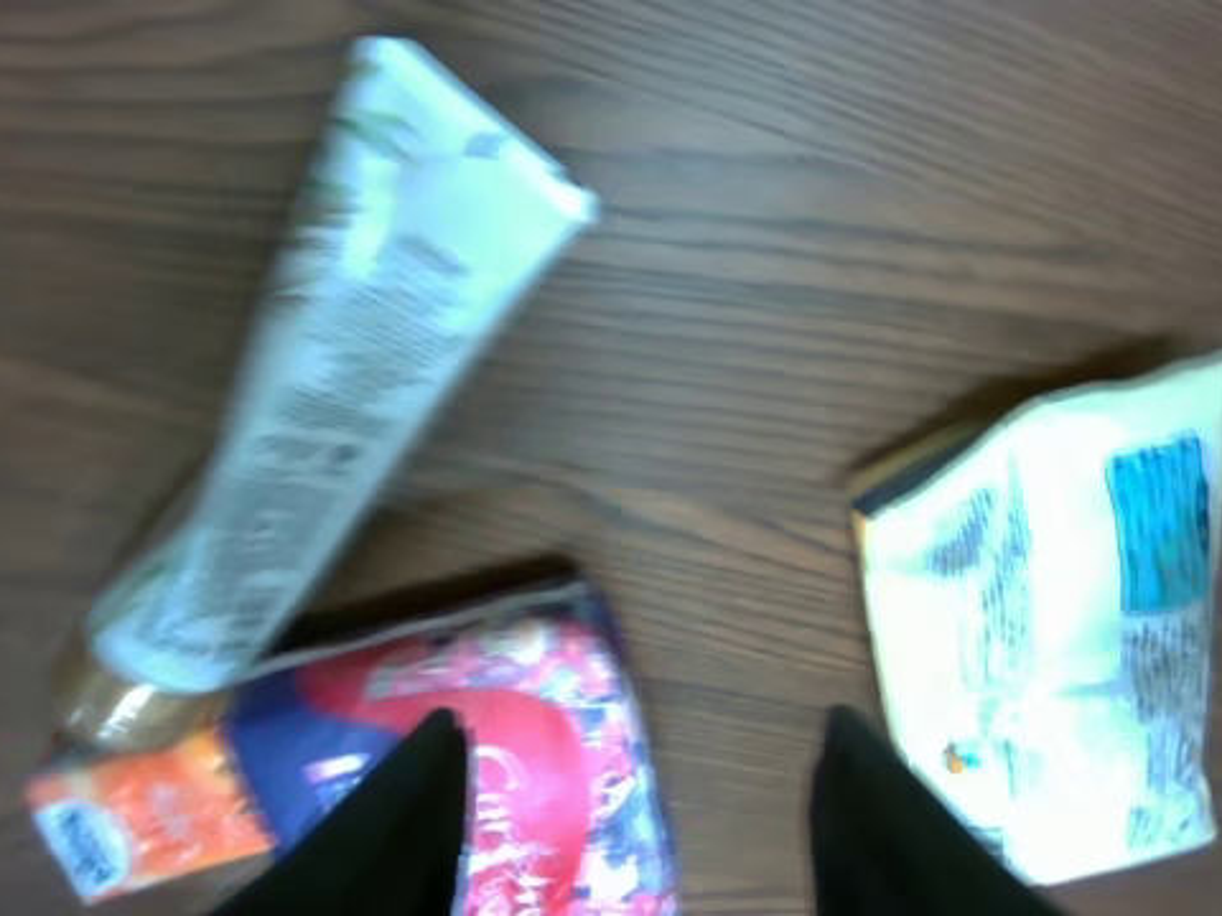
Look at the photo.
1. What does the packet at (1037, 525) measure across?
about 11.6 cm
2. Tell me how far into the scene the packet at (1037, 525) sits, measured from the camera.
about 27.9 cm
